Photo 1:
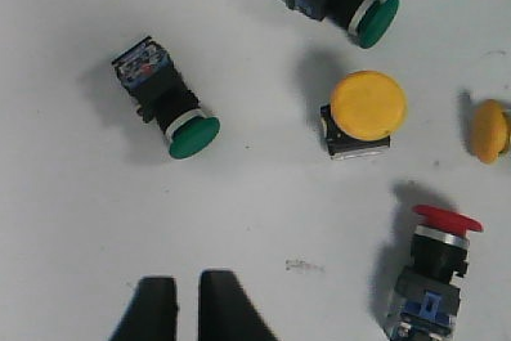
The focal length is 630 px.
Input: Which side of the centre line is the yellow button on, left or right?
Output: Right.
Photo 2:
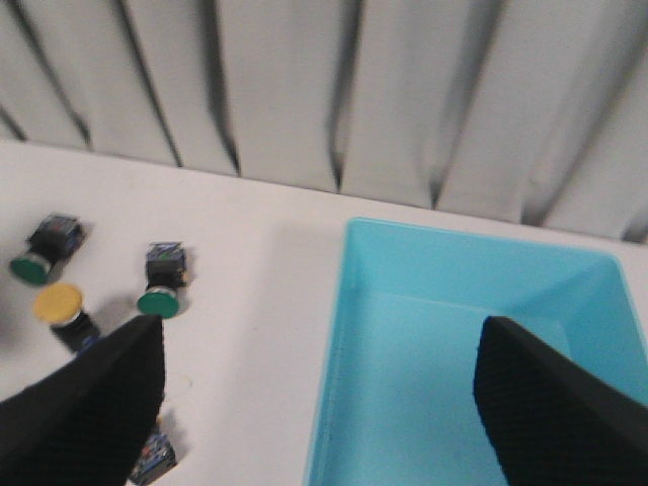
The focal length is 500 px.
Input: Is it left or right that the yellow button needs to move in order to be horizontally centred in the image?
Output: Right.
